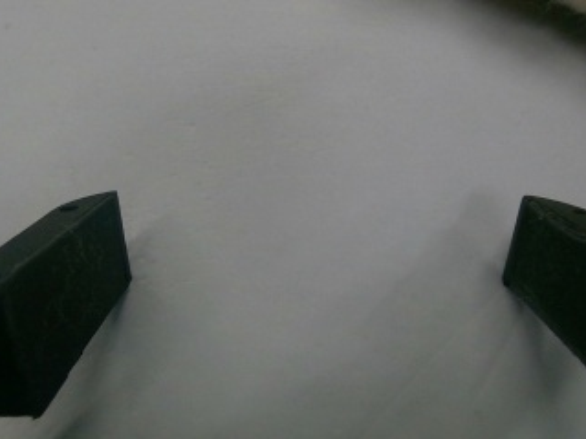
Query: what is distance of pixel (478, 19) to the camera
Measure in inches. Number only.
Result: 5.4
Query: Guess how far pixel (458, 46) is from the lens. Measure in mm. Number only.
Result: 132
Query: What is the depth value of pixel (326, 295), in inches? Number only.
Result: 3.8
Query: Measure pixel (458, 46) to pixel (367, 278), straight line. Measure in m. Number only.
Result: 0.088
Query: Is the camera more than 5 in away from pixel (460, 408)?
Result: nope
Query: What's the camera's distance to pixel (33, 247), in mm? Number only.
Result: 63
